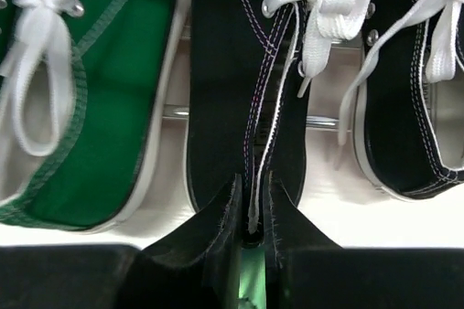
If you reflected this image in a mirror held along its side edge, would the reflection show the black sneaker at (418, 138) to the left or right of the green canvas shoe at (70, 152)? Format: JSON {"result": "left"}
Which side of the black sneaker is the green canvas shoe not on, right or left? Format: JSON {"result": "right"}
